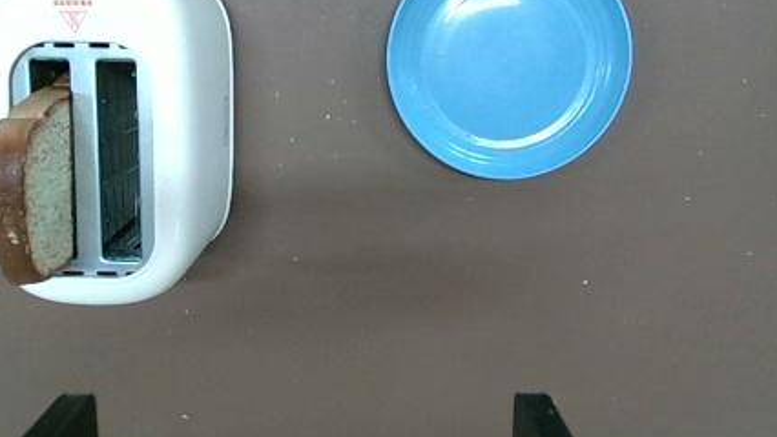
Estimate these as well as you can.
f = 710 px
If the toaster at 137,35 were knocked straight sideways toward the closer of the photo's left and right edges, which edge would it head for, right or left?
Left
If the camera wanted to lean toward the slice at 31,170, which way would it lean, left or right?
Left
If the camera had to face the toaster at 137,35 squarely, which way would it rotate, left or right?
Left
